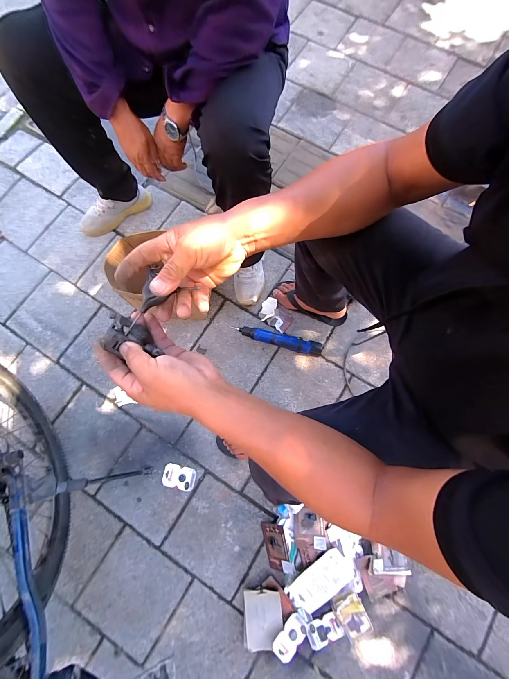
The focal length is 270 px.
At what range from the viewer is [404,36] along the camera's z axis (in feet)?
4.03

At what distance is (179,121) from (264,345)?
0.64 m

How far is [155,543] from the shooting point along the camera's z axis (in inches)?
31.08

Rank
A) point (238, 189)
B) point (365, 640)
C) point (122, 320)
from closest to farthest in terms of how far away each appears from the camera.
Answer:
1. point (122, 320)
2. point (238, 189)
3. point (365, 640)

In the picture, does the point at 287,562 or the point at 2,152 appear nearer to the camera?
the point at 287,562

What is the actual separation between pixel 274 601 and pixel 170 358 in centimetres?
79.4

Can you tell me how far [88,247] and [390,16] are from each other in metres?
1.76

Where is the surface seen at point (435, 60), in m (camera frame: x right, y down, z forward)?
(0.804, -1.237, 1.198)

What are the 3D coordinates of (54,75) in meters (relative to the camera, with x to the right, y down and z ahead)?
(-0.446, -0.586, 0.600)

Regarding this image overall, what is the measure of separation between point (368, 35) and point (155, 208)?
1.29 meters

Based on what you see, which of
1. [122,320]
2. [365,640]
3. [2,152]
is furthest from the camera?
[2,152]

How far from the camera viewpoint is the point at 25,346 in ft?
3.04

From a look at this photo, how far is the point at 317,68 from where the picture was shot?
120.1 centimetres

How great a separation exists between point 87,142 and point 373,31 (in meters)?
1.44

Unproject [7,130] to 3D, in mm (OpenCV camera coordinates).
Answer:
(-1045, -884, 1143)

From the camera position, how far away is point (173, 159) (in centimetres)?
70.0

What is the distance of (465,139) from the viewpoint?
0.832 feet

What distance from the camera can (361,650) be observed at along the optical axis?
0.70 metres

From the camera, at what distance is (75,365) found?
2.993 feet

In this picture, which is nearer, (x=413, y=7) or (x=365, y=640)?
(x=365, y=640)

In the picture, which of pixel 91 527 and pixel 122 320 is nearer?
pixel 122 320

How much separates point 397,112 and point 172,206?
1.03m

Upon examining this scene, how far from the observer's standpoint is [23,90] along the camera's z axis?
59.1cm
